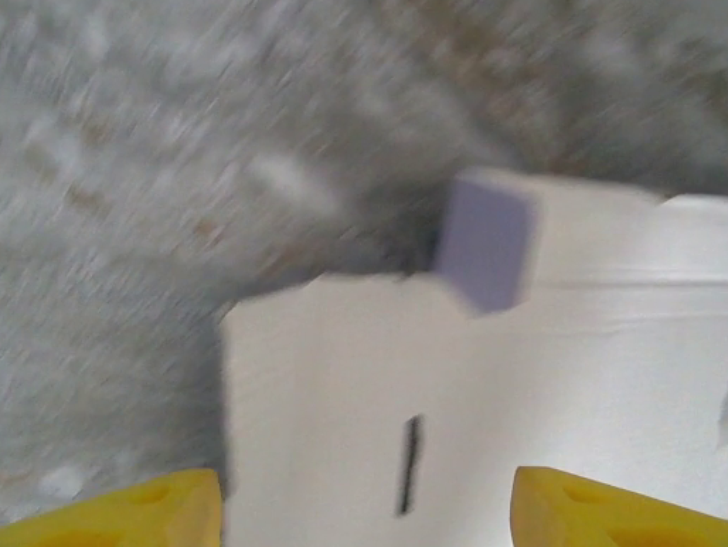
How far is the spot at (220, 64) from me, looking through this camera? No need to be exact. 170 millimeters
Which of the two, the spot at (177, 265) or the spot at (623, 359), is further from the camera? The spot at (623, 359)
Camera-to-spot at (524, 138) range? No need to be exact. 224 millimeters
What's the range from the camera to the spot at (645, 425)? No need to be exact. 270 millimeters
